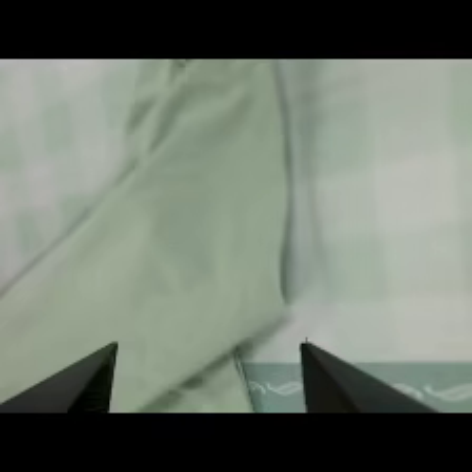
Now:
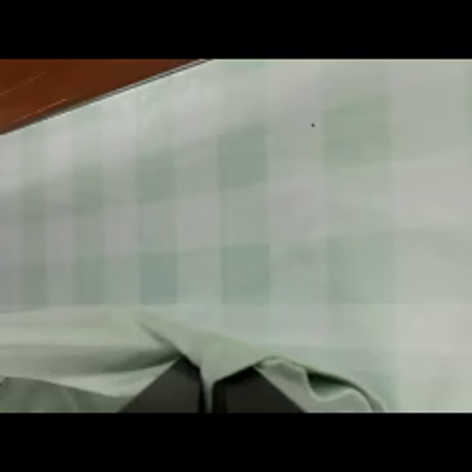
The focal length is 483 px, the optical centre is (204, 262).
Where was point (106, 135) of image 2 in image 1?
out of view
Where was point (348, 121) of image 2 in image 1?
out of view
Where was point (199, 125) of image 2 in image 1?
out of view
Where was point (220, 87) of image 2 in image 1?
out of view
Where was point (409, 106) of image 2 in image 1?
out of view
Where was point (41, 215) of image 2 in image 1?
out of view
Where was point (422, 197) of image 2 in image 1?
out of view
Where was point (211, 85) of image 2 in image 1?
out of view
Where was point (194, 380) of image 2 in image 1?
on the gripper
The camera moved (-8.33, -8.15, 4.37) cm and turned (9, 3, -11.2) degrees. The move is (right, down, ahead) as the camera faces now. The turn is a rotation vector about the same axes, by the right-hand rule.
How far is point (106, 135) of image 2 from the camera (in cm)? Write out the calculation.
In image 1: out of view, so can't triangulate
Estimated depth ≈ 43.3 cm
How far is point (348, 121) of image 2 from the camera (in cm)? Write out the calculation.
In image 1: out of view, so can't triangulate
Estimated depth ≈ 31.1 cm
